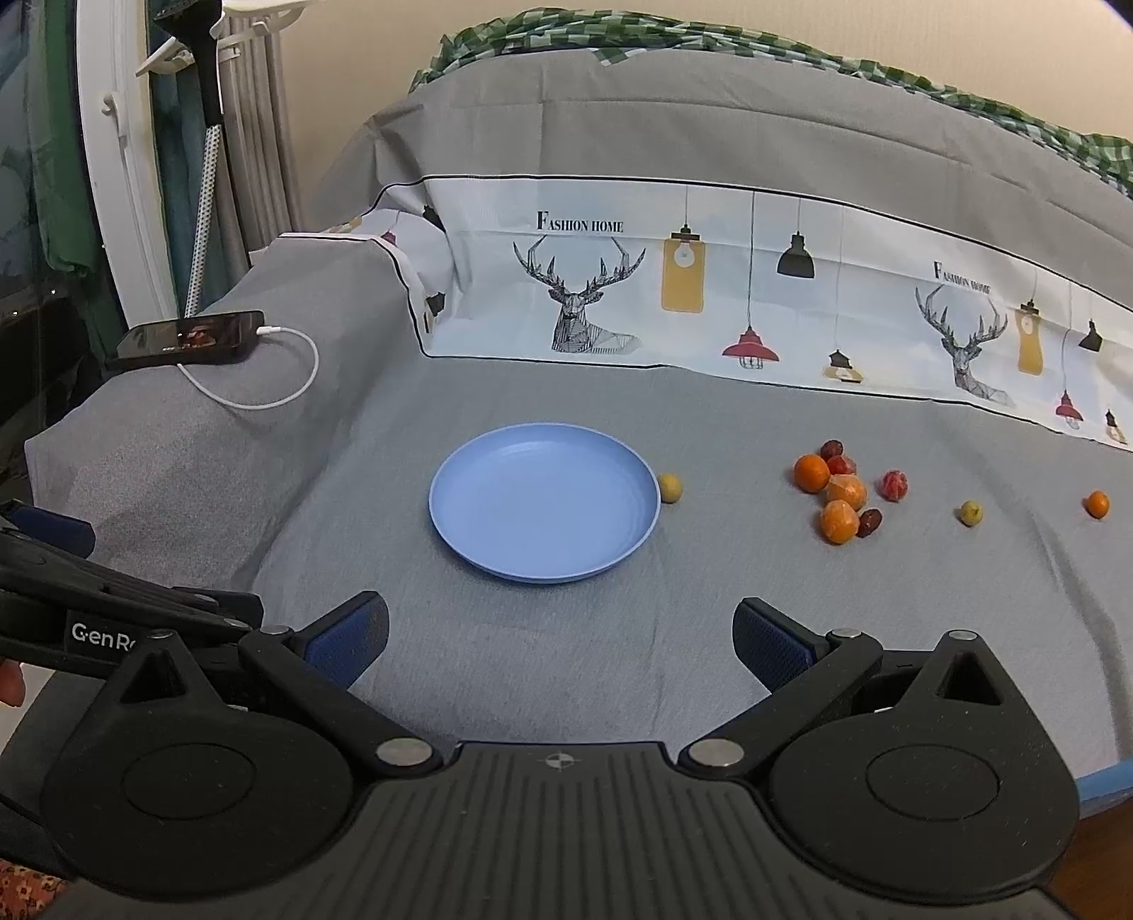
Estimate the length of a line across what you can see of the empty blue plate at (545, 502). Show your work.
Actual size ~ 20.2 cm
Opposite edges: (428, 503), (661, 503)
Size in pixels = 661 - 428 = 233 px
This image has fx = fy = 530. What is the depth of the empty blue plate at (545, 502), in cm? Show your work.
Distance from the camera = focal length * actual size / size in pixels = 530 * 20.2 / 233 = 45.9 cm
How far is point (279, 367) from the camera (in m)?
0.43
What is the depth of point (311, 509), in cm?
47.0
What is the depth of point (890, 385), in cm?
63.9
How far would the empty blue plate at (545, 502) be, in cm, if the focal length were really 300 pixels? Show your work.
Distance from the camera = focal length * actual size / size in pixels = 300 * 20.2 / 233 = 26.0 cm
